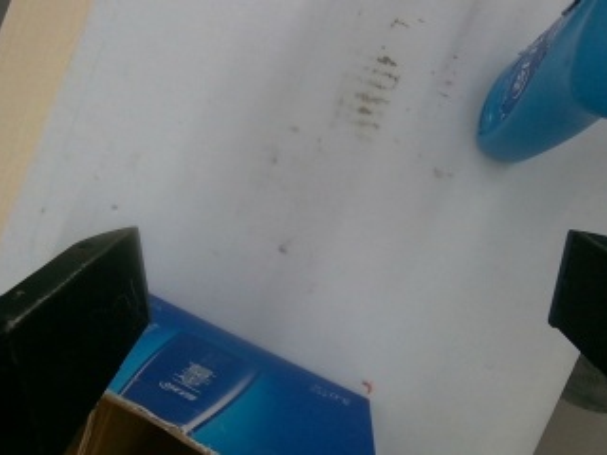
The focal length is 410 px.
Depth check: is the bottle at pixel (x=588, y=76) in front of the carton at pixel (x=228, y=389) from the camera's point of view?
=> Yes.
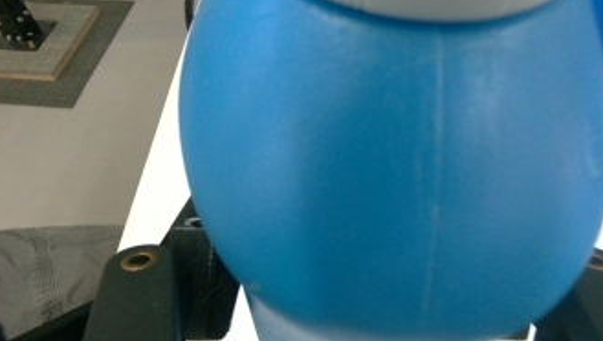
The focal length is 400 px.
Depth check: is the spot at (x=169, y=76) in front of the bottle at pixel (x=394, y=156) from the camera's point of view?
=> No.
